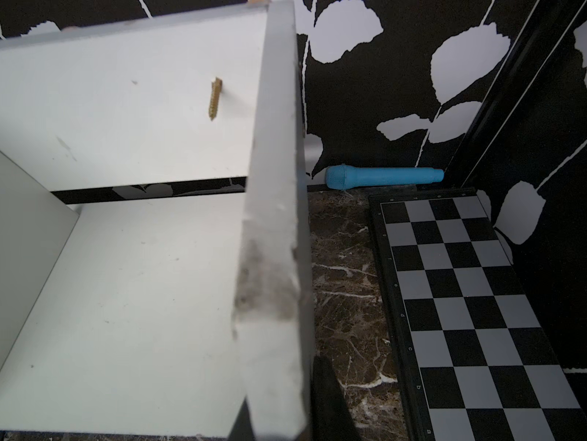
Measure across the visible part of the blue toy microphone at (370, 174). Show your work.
Actual size ≈ 23.2 cm
Edge pixels: (325, 178), (442, 170)
Size in the image = √((442 − 325)² + (178 − 170)²) = 117 px
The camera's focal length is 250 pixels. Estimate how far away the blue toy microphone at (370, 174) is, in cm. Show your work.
Distance = focal length × actual size ÷ size in the image = 250 × 23.2 ÷ 117 = 49.6 cm
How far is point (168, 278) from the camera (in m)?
0.172
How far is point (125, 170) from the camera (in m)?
0.156
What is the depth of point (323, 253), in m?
0.441
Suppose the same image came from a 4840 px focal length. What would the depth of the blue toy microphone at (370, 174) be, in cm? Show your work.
Distance = focal length × actual size ÷ size in the image = 4840 × 23.2 ÷ 117 = 959.7 cm
